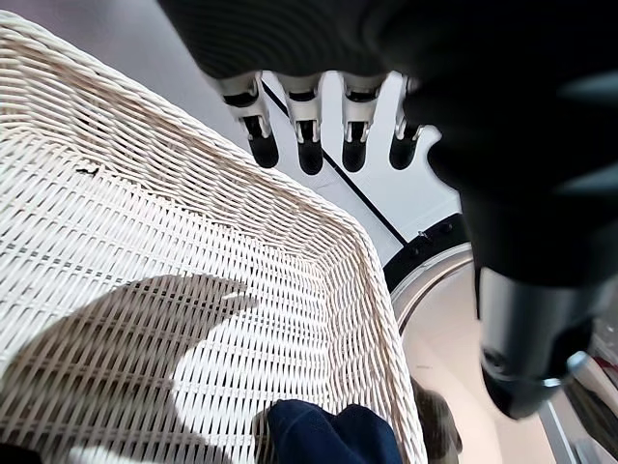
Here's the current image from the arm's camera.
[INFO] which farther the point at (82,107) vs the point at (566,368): The point at (82,107)
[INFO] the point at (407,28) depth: 5.1 centimetres
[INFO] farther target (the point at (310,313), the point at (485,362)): The point at (310,313)
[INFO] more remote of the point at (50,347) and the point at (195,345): The point at (195,345)
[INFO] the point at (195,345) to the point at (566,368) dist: 21.5 centimetres
